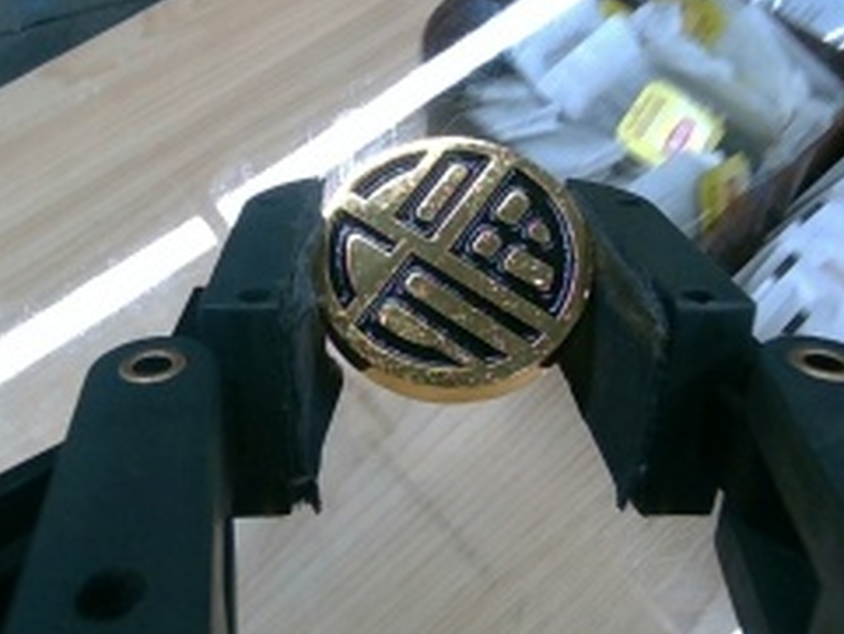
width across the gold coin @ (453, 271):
3.3 cm
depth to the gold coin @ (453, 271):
9.4 cm
